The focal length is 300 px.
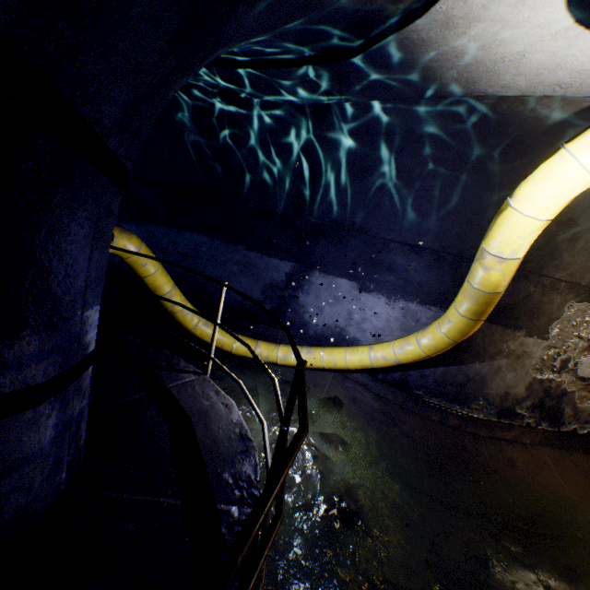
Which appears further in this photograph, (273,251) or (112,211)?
(273,251)

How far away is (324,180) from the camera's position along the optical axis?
217 inches

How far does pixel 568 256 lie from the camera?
4156 mm

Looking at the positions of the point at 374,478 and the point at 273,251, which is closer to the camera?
the point at 374,478

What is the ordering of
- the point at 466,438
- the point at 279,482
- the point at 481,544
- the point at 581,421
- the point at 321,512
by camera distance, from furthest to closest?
the point at 581,421 → the point at 466,438 → the point at 481,544 → the point at 321,512 → the point at 279,482

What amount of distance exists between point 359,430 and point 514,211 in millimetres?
3756

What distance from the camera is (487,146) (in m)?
3.59

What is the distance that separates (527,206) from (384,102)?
217 cm

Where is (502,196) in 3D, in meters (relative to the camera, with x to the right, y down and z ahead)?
(2.78, -1.31, 3.95)

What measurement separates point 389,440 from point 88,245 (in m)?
4.82

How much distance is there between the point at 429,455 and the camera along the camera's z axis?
4.55 metres

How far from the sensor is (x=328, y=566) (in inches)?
110

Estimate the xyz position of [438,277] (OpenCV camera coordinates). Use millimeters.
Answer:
(2361, -281, 4859)

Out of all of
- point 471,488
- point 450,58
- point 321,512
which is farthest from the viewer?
point 471,488

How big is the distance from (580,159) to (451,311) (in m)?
2.06

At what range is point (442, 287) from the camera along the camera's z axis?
15.9 feet

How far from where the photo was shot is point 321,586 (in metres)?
2.61

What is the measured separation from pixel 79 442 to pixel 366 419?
4142 millimetres

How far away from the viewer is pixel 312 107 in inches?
172

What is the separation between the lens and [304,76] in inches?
134

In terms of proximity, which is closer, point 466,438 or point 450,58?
point 450,58

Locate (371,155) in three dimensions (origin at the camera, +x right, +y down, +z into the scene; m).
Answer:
(1.21, -2.19, 4.63)

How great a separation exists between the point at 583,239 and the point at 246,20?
480cm
